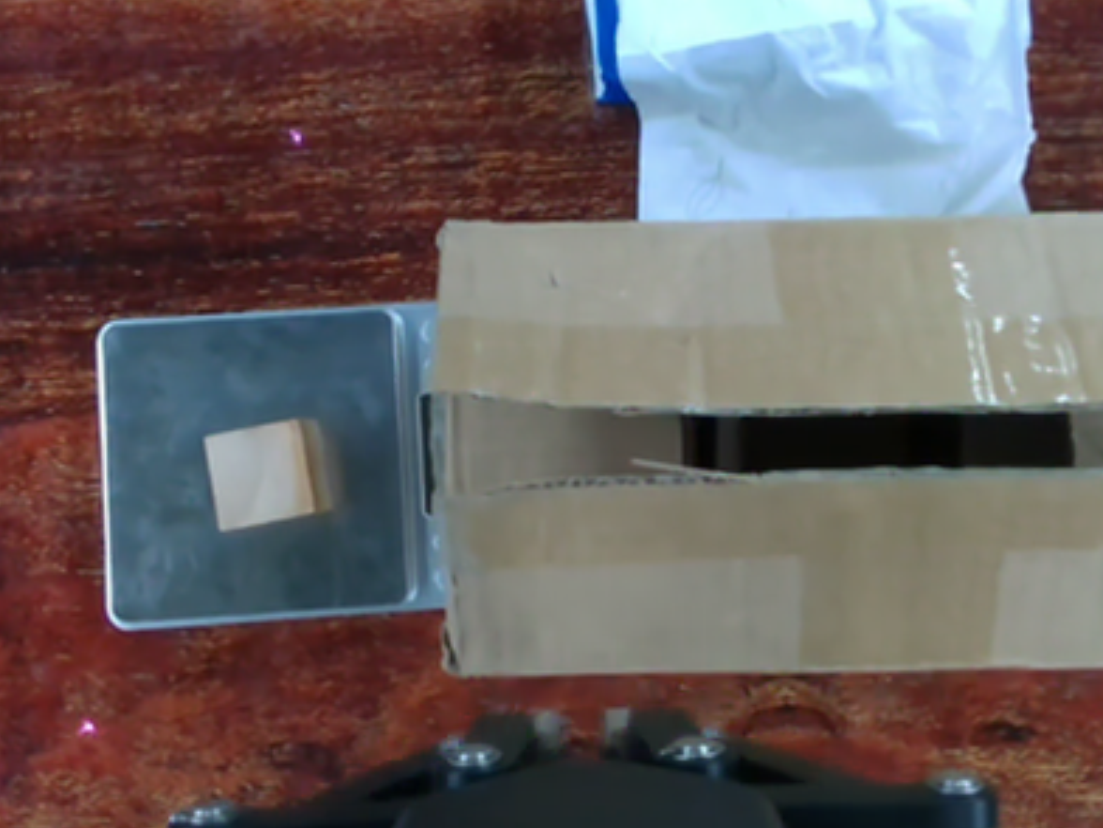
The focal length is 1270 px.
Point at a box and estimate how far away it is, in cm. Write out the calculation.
Pixel: (853, 443)
Endpoints: (902, 222), (910, 670)
Span in pixels = sqrt((910 - 902)^2 + (670 - 222)^2) = 448 px
Physical span ≈ 11.0 cm
Depth = focal length * physical span / span in pixels = 1270 * 11.0 / 448 = 31.2 cm
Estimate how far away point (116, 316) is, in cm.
45.6
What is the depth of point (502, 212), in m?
0.461
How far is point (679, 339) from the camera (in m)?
0.298
